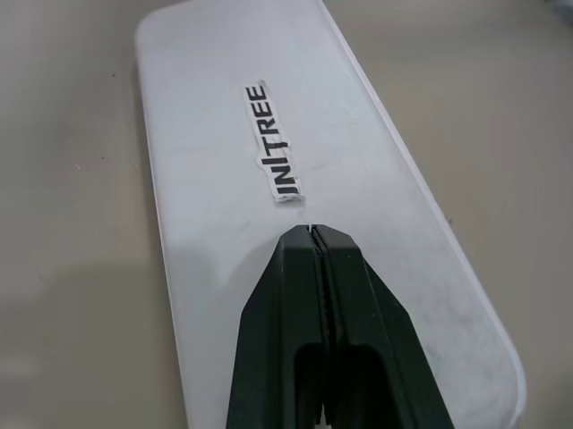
**Find the distance between the spot at (124,266) and the camera. Answer in meters.**
Around 0.127 m.

**How far into the scene is the spot at (205,280), counting from the camera in meters?**
Around 0.099 m.

**If you measured straight from the spot at (237,282) to the spot at (216,254) with a ruler, what would you get in meters?**
Around 0.011 m.

**I'd like the distance from the camera to the spot at (454,257). Answer in meters.**
Around 0.096 m.

**From the spot at (189,336), how far is the spot at (454,257) in meters?**
Around 0.075 m.

**From the camera, how far is the spot at (189,336) in meters?**
Around 0.093 m.

**What's the z-distance of the spot at (370,206) from the camera in meters?**
Around 0.104 m.

